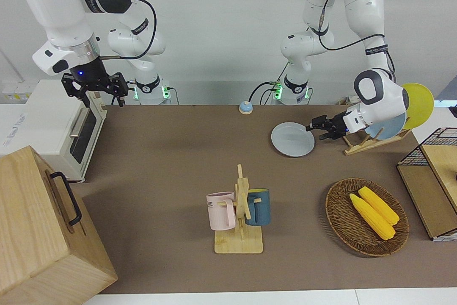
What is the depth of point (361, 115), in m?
0.890
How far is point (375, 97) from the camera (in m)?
0.837
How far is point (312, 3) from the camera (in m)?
1.018
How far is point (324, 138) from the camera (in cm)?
108.1
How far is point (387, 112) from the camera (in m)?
0.837
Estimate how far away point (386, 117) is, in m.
0.851
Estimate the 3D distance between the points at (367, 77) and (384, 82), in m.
0.051
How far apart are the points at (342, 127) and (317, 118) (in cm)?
9.4
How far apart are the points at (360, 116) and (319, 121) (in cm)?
14.2
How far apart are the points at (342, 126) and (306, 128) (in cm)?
13.4
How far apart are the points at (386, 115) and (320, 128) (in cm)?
22.6
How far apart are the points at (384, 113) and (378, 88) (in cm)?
8.5
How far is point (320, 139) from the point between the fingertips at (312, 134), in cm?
4.5
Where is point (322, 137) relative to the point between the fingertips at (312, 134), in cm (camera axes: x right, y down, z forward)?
4.3, 1.3, 1.1
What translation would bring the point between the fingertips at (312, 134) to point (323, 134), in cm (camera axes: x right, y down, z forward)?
4.8, 0.3, 1.0
